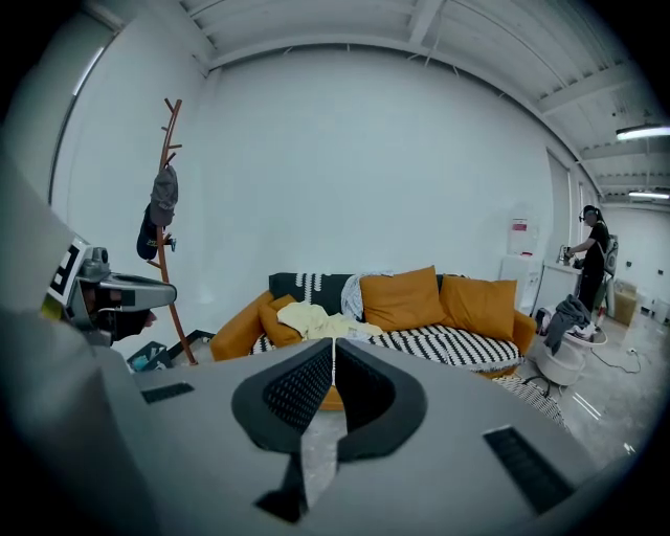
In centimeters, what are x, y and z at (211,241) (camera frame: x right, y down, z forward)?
(-99.3, -17.0, 107.5)

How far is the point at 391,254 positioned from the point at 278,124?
4.193 ft

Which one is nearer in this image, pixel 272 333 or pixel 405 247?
pixel 272 333

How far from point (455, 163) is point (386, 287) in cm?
111.0

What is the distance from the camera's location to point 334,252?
1.066 metres

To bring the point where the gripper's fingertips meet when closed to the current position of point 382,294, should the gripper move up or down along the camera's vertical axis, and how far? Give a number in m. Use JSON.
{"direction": "down", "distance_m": 0.136}

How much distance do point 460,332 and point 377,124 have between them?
149.0cm

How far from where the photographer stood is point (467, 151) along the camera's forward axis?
0.908 meters

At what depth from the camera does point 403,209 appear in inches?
39.76

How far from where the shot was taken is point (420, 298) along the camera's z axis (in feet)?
2.807

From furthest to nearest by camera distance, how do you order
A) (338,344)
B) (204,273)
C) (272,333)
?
(204,273)
(272,333)
(338,344)

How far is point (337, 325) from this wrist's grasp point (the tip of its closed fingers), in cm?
79.9

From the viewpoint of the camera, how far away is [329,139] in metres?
0.943

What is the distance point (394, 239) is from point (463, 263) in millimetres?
628

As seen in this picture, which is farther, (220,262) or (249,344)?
(220,262)

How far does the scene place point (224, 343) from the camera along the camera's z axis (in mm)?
514

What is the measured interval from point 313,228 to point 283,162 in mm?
527

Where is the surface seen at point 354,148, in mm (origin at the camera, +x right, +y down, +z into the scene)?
(128, -790, 951)

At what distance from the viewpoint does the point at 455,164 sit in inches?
36.84

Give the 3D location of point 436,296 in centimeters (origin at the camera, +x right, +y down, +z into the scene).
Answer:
(61.8, 21.2, 87.0)

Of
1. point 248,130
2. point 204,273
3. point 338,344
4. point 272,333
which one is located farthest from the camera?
point 204,273

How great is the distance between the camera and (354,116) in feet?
2.971

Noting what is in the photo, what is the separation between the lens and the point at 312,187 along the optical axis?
1.003 meters

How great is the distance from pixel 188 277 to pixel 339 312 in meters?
1.244

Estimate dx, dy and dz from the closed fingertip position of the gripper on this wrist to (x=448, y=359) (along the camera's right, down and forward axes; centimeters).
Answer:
(52.5, 39.4, 46.3)

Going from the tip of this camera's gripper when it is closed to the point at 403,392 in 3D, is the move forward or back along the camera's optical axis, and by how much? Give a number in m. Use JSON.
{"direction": "back", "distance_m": 0.062}
